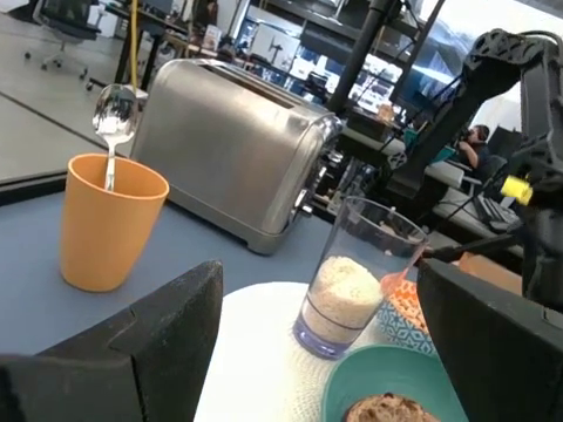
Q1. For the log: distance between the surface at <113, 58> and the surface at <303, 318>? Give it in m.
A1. 5.258

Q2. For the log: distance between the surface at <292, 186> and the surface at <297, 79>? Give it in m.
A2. 4.389

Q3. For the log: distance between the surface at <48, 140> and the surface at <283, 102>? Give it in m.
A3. 2.884

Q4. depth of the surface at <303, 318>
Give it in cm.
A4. 38.2

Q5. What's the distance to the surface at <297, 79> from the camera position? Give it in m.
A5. 4.596

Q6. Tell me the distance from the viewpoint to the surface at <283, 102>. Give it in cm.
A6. 51.7

